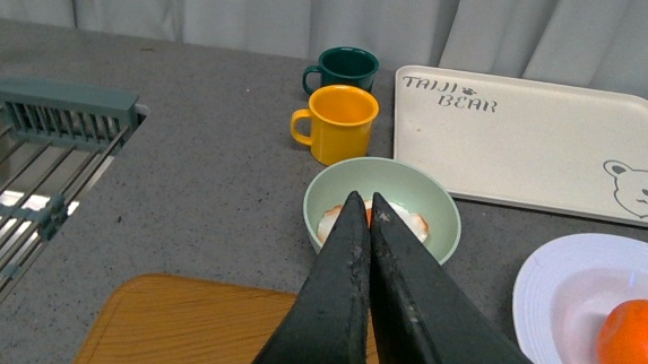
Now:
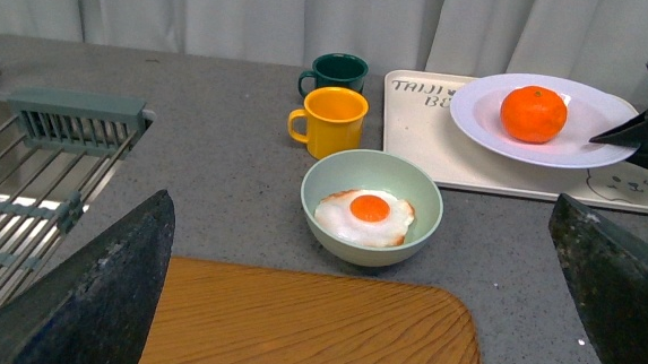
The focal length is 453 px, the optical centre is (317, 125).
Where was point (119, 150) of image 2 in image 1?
[110, 146]
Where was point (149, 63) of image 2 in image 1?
[145, 52]
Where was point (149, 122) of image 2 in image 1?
[142, 117]
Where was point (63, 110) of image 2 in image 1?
[51, 102]
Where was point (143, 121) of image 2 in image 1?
[135, 116]
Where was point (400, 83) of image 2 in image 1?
[412, 79]
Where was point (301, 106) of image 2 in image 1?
[305, 105]
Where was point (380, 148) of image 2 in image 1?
[390, 153]
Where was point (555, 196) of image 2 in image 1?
[580, 211]
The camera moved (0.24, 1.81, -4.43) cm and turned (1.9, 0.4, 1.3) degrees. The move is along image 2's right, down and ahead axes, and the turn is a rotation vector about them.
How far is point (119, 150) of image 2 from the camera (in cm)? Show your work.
Match in image 1: (110, 146)
Lens distortion: small
Without the rotation = (110, 146) rotated by (-1.9, -0.4, -1.3) degrees = (106, 166)
Shift in y = 166 − 150 = 16 px
Pixels from centre = 166 − 125 = 41 px
Depth = (focal length × move down − pixels from centre × move ahead) ÷ shift = (453 × 1.81 − 41 × (-4.43)) ÷ 16 = (819.93 − (-181.63)) ÷ 16 = 1001.56 ÷ 16 = 62.6 cm
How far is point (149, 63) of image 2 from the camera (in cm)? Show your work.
Match in image 1: (145, 52)
Lens distortion: small
Without the rotation = (145, 52) rotated by (-1.9, -0.4, -1.3) degrees = (141, 71)
Shift in x = 141 − 149 = -8 px, too small to triangulate
Depth ≈ 75.6 cm
